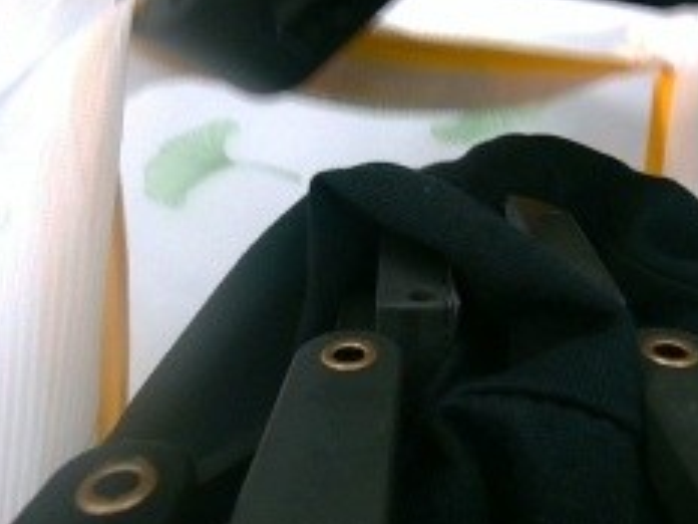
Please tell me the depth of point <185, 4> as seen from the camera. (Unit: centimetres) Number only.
9.0

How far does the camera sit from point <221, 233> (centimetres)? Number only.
25.0

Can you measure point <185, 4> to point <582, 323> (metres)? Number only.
0.066

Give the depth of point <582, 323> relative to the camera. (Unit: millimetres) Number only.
80

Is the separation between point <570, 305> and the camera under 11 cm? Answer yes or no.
Yes

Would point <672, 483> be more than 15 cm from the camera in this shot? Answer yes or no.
No

